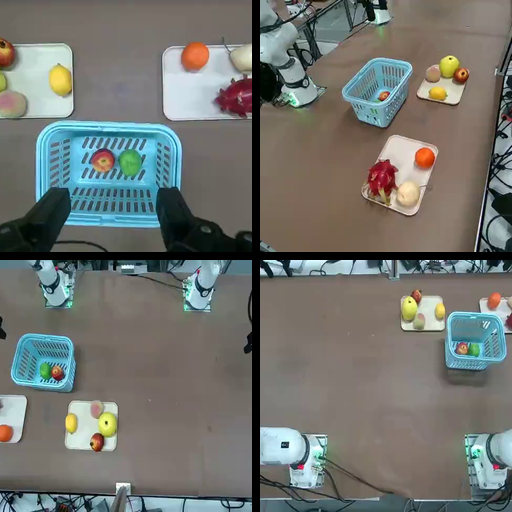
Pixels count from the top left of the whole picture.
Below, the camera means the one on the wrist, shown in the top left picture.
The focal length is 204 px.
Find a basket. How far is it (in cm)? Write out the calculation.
Position in the image: (47, 157)
Edges: (36, 171), (181, 176)
Size in pixels = √((181 − 36)² + (176 − 171)²) = 145 px
True size ≈ 32.2 cm
Distance = focal length × true size ÷ size in pixels = 204 × 32.2 ÷ 145 = 45.3 cm
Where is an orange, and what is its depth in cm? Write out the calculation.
Position in the image: (194, 54)
Edges: (181, 57), (209, 57)
Size in pixels = 209 − 181 = 28 px
True size ≈ 7.3 cm
Distance = focal length × true size ÷ size in pixels = 204 × 7.3 ÷ 28 = 53.2 cm
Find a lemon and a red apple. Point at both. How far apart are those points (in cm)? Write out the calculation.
Lemon: pixel (60, 79), depth ≈ 55.5 cm
Red apple: pixel (103, 159), depth ≈ 56.5 cm
Difference in the image plane ≈ 25.0 cm
Depth difference = 56.5 − 55.5 = 1.0 cm
Distance = √(difference in the image plane² + depth difference²) = √(25.0² + 1.0²) = 25.0 cm
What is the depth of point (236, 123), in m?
0.618
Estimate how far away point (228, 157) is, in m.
0.623
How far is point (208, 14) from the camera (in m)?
0.600
